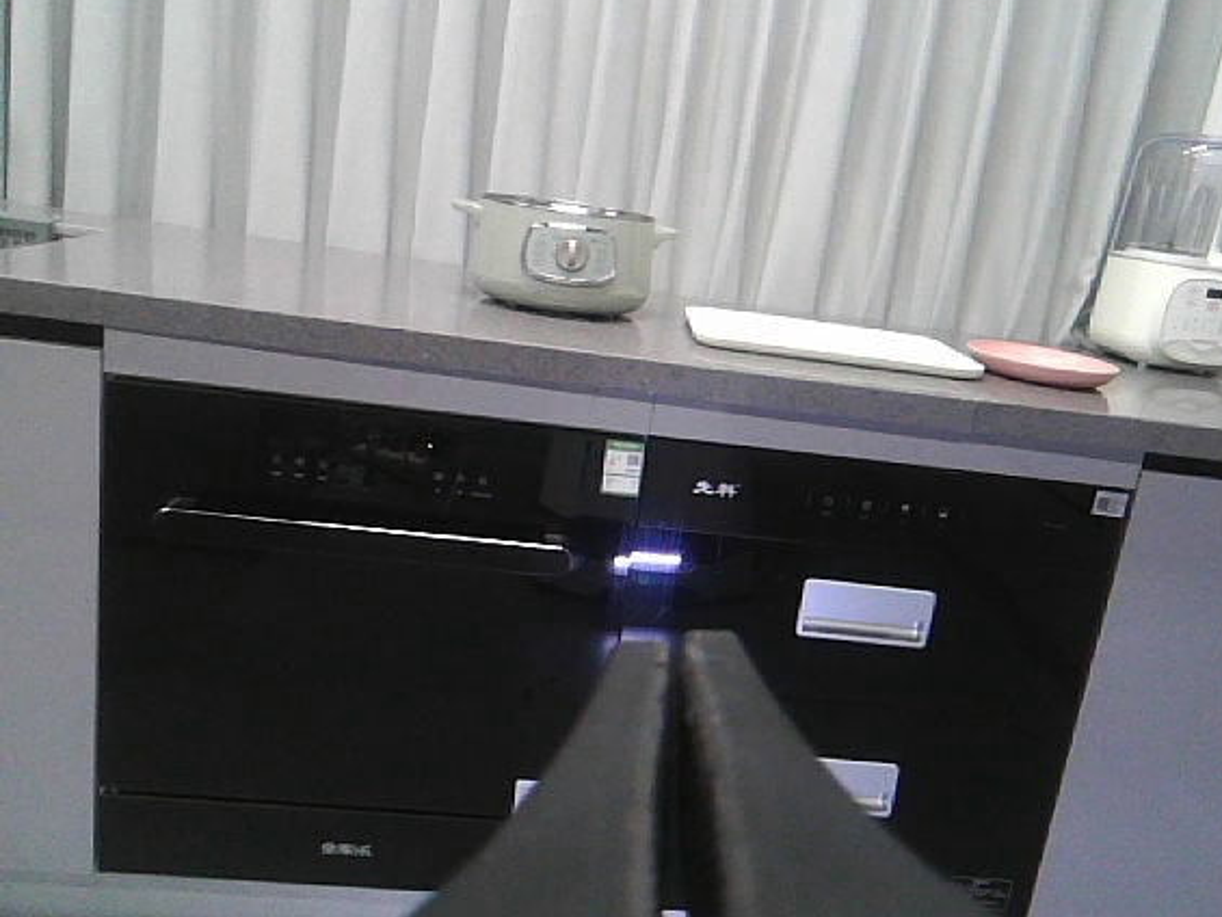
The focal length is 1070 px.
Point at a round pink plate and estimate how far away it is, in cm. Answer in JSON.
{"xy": [1034, 364], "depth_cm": 136.4}
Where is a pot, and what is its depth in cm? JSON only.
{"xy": [554, 256], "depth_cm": 133.4}
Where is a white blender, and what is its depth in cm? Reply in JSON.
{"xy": [1175, 301], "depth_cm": 165.4}
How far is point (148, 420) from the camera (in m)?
1.159
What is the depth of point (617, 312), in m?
1.410
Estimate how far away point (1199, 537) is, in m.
1.301
